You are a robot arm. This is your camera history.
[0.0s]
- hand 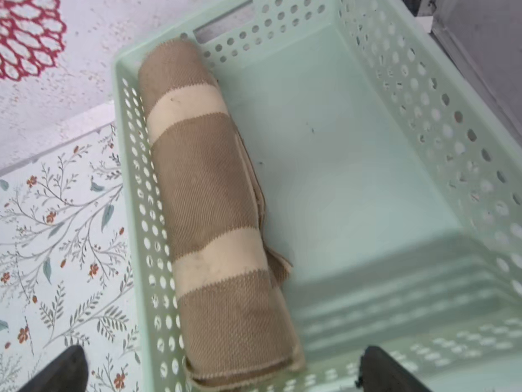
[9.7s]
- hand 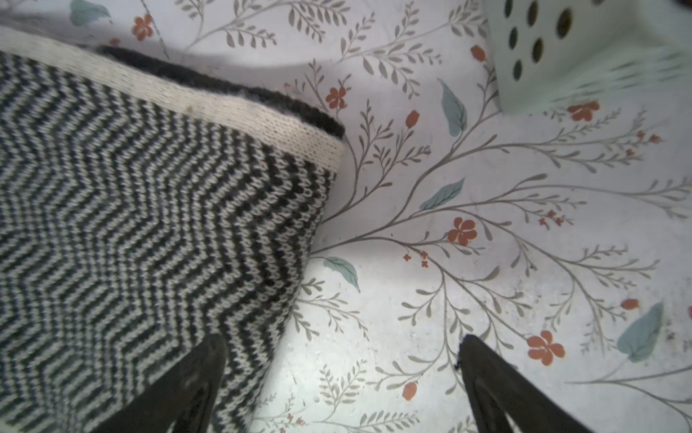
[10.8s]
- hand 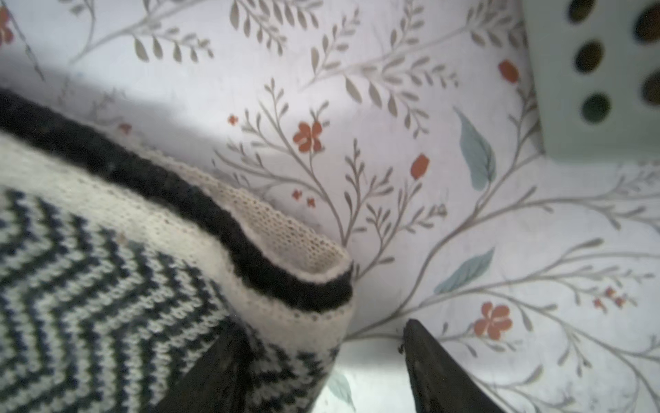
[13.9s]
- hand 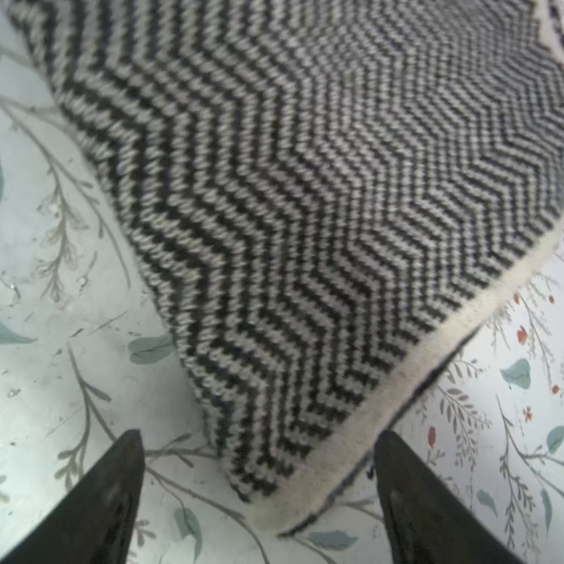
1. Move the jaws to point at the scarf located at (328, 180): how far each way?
The lateral and vertical move bringing the gripper in line with the scarf located at (328, 180) is 31 millimeters right and 52 millimeters up.
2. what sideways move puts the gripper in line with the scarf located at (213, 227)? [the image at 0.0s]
The lateral move that lines the hand up with the scarf located at (213, 227) is 11 millimeters left.
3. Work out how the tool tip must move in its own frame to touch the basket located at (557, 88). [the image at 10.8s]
Along the gripper's own axes, the basket located at (557, 88) is offset from the fingertips by 81 millimeters right, 85 millimeters up and 28 millimeters forward.
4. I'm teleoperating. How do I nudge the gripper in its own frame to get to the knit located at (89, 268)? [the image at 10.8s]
For the jaws to reach the knit located at (89, 268), they need to travel 98 millimeters left, 24 millimeters up and 9 millimeters forward.
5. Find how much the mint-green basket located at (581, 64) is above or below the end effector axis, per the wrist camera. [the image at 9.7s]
Viewed through the wrist-mounted camera, the mint-green basket located at (581, 64) is displaced vertically from the gripper's boresight by 93 millimeters up.
